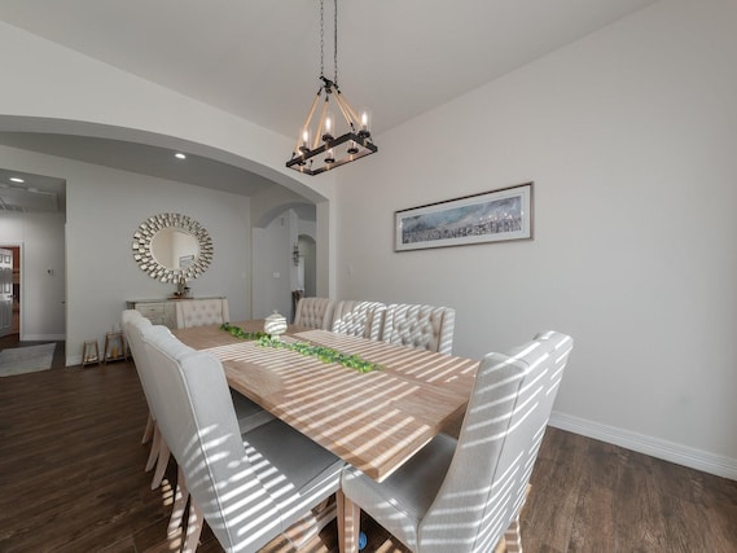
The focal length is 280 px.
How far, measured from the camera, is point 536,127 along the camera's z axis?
229cm

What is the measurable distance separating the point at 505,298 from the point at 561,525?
4.80 ft

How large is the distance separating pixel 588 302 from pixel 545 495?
1.27 metres

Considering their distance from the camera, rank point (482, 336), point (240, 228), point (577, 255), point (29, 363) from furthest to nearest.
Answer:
1. point (240, 228)
2. point (29, 363)
3. point (482, 336)
4. point (577, 255)

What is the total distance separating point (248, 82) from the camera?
7.77 ft

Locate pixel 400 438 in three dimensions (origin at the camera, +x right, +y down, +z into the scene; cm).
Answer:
(9, 45, 80)

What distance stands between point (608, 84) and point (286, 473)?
293 cm

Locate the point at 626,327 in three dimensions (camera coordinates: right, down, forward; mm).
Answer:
(1677, 330, 1967)

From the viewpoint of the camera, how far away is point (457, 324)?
106 inches

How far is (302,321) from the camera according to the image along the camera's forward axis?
9.34ft

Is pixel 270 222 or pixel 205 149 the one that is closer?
pixel 205 149

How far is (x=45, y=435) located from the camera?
1900mm

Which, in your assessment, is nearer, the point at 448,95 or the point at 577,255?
the point at 577,255

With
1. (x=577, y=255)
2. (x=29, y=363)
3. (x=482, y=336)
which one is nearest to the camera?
(x=577, y=255)

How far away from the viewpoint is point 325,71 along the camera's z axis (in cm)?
226

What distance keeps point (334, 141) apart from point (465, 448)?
1433 millimetres

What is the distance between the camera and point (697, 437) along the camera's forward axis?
1.77m

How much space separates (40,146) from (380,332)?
4.50m

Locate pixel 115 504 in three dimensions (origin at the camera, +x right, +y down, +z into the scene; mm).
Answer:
(-1265, 1136, 1350)

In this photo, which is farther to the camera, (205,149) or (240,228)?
(240,228)

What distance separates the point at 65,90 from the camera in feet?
6.23

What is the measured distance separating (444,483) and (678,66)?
8.69ft

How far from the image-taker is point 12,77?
5.63 ft
